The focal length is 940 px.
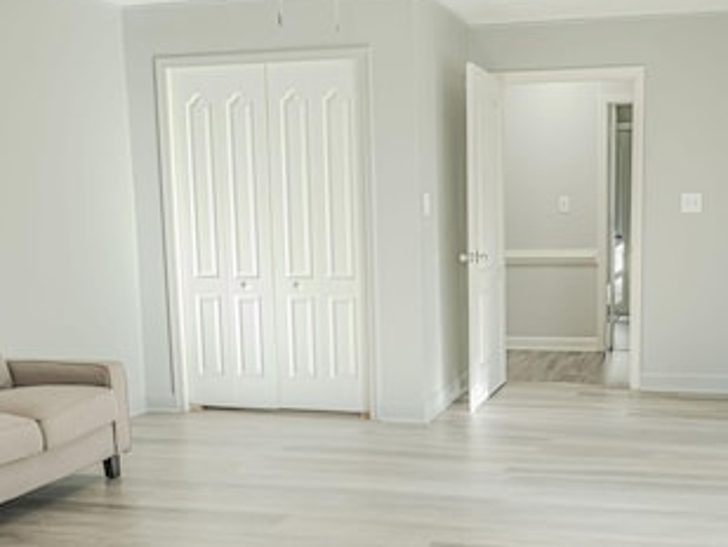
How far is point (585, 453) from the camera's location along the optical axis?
4785 mm

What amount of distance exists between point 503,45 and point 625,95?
6.32 ft

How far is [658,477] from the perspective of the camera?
4.29 meters

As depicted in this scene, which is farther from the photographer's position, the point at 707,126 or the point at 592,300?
the point at 592,300

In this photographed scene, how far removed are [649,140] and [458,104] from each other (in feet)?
4.25

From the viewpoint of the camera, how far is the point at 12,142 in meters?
5.20

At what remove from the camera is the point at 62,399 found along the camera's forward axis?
14.1 ft

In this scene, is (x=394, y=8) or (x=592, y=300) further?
(x=592, y=300)

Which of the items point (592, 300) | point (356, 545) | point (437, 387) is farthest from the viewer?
point (592, 300)

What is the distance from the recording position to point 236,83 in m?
5.95

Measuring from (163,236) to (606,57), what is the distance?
3113 mm

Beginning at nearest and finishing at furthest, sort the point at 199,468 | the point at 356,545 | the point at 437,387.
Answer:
the point at 356,545
the point at 199,468
the point at 437,387

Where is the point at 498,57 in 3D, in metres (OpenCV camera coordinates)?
(0.93, -1.46, 6.47)

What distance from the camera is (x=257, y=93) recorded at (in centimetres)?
591

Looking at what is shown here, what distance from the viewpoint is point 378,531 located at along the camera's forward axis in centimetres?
375

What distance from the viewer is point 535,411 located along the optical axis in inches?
229

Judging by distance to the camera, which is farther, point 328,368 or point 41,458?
point 328,368

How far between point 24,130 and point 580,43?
3465 mm

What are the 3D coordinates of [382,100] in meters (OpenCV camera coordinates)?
(0.12, -1.00, 5.58)

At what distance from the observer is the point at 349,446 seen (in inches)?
202

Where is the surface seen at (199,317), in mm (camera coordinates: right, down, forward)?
(-1050, 291, 6200)

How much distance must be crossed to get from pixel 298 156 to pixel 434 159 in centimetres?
84

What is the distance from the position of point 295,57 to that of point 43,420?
2.70 m
